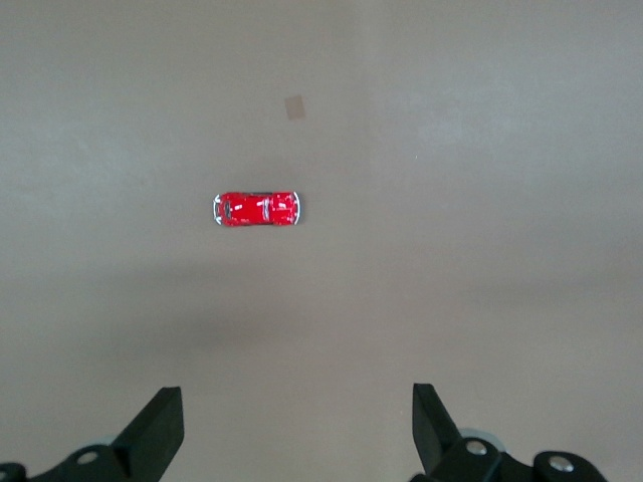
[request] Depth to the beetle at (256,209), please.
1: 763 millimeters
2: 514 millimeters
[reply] 2
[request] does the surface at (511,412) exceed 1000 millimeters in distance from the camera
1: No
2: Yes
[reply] 1
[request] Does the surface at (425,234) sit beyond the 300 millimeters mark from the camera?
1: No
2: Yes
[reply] 2
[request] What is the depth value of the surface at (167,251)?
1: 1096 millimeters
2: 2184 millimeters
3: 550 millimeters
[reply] 3
